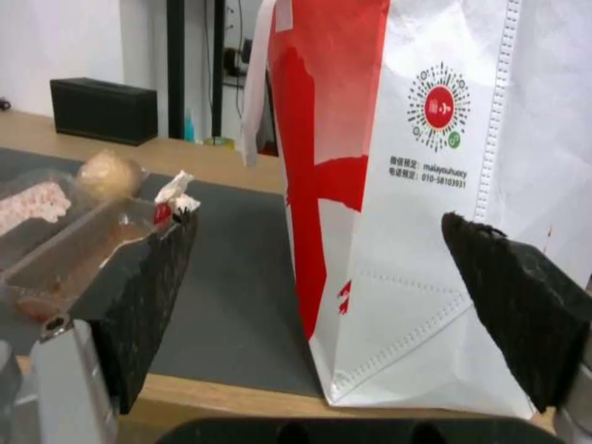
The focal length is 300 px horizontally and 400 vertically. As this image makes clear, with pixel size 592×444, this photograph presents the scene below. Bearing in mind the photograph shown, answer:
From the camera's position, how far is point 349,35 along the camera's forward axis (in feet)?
0.71

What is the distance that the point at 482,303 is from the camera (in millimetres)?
103

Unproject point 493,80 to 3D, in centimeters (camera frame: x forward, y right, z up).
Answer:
(21.0, 14.0, 7.6)

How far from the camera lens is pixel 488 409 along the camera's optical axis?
27.7cm

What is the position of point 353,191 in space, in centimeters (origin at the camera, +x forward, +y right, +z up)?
(23.0, 4.4, 1.8)

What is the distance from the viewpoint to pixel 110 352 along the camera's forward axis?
73mm

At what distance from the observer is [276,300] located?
0.36 m

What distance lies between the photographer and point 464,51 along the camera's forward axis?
0.684 feet

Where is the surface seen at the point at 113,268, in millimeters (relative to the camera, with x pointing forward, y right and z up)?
(85, -51, -10)

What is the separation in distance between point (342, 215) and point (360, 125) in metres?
0.05

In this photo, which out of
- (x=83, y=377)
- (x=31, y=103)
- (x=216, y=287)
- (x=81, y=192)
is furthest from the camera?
(x=31, y=103)

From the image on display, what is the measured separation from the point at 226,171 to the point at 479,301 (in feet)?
2.06

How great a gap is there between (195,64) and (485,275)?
55.27 inches

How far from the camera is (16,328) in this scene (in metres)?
0.27

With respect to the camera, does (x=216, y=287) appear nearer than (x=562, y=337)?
No

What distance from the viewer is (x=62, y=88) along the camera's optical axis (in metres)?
0.72

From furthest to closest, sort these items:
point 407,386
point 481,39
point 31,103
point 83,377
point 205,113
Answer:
point 205,113 > point 31,103 > point 407,386 > point 481,39 > point 83,377

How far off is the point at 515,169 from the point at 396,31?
0.12m

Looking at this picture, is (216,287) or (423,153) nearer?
(423,153)

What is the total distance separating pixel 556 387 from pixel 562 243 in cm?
20.8

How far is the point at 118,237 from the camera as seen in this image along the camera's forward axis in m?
0.41

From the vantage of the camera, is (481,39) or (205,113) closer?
(481,39)
